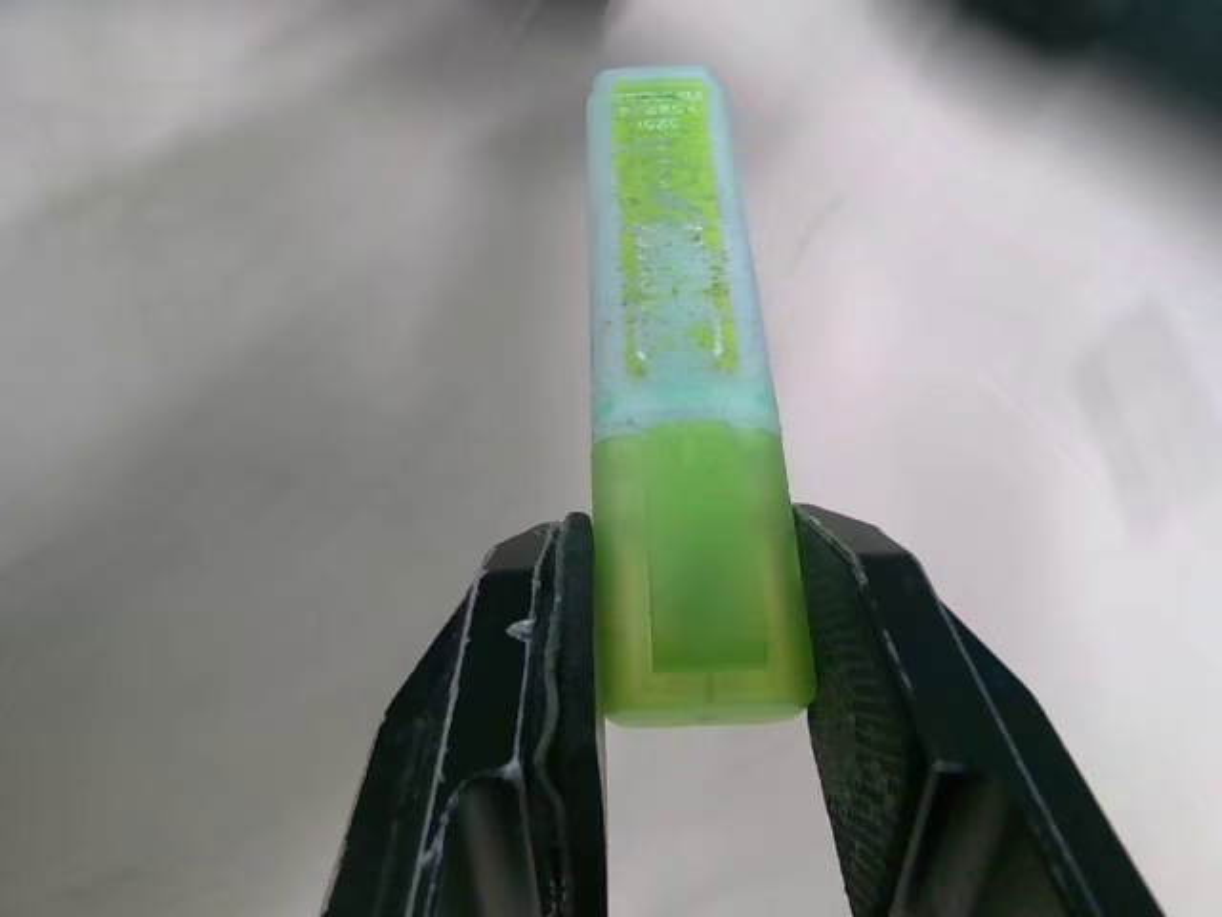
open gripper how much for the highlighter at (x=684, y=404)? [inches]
0.9
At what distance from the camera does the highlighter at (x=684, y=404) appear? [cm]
9.4
